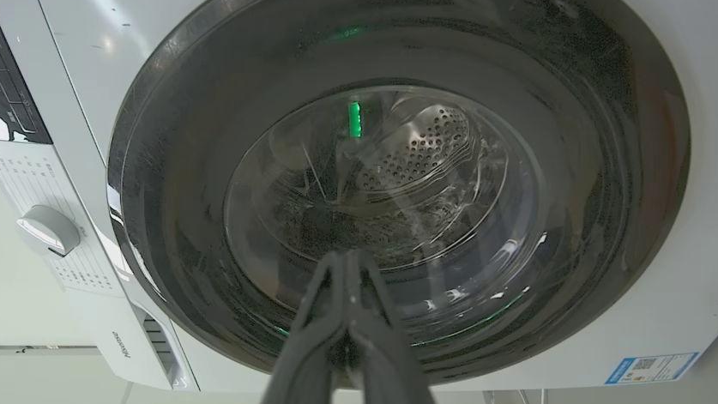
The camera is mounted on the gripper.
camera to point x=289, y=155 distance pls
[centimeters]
Roughly 39 centimeters.
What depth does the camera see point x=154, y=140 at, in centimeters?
Roughly 31 centimeters.
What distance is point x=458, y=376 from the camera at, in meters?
Roughly 0.52 meters.
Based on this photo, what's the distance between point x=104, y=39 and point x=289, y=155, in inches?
Roughly 7 inches.
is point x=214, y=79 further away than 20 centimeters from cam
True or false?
True.
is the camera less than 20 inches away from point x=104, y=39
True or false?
True.
